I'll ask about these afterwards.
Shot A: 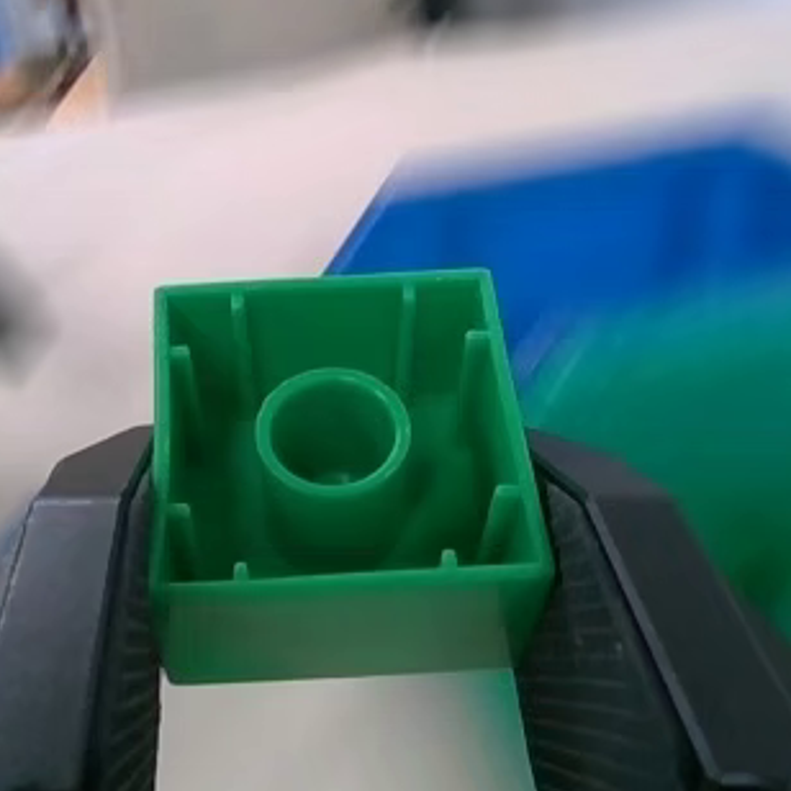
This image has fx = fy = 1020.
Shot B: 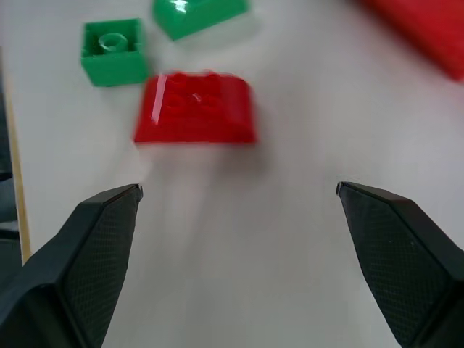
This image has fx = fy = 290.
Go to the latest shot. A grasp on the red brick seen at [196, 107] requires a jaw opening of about 34 mm.
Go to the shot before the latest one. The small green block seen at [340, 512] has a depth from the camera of 88 mm.
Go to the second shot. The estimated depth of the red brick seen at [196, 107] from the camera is 136 mm.
